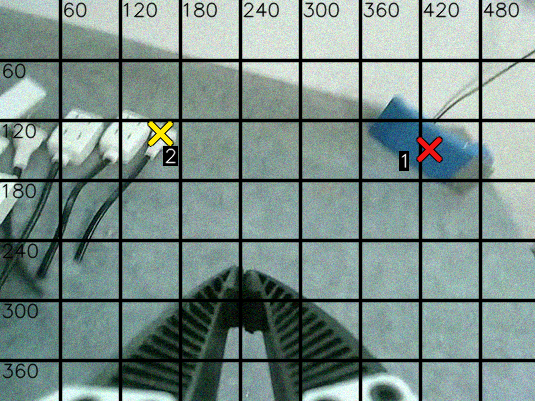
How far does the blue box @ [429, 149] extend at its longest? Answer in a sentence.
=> A ruler laid along the blue box @ [429, 149] would read about 15.6 centimetres.
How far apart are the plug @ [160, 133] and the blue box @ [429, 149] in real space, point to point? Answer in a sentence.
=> The distance of the plug @ [160, 133] from the blue box @ [429, 149] is about 32.7 centimetres.
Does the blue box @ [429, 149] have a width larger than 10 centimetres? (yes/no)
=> no
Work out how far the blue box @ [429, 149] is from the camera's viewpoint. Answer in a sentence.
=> The blue box @ [429, 149] is at a depth of 48.0 centimetres.
